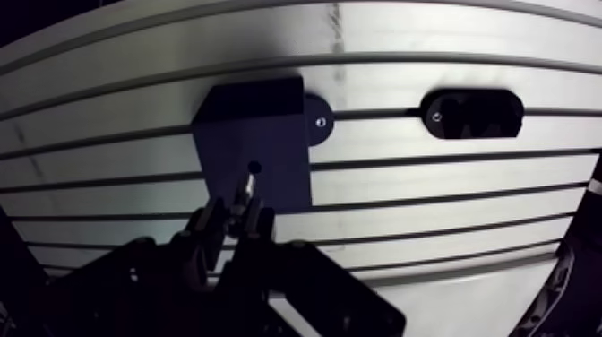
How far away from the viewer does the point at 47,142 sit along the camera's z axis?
0.972 feet

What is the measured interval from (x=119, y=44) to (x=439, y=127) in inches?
11.03

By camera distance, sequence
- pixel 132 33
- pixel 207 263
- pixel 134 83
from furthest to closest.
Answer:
pixel 134 83 → pixel 132 33 → pixel 207 263

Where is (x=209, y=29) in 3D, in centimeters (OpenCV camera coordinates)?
(-6.8, -11.4, 24.0)

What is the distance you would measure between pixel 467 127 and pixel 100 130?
0.33 metres

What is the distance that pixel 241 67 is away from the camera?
26.5 centimetres

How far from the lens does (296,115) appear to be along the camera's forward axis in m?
0.21

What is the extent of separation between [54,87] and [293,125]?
242 mm

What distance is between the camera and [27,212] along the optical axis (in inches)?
14.08

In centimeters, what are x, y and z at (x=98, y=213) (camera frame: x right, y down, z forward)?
(-23.3, 4.2, 35.3)

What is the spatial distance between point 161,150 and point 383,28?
8.72 inches

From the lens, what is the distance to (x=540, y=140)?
0.29 meters

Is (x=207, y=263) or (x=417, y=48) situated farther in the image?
(x=417, y=48)

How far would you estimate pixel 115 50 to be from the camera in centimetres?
24.5

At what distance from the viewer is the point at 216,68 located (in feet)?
0.88

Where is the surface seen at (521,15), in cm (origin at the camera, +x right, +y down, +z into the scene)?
(19.0, -13.8, 22.2)

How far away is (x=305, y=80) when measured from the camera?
0.872ft

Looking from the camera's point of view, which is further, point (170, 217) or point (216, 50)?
point (170, 217)

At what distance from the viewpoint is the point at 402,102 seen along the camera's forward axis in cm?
27.5

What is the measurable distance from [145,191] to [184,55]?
6.06 inches

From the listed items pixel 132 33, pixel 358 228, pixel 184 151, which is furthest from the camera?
pixel 358 228

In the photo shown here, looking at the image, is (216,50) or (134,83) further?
(134,83)

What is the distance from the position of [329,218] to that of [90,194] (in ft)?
0.88
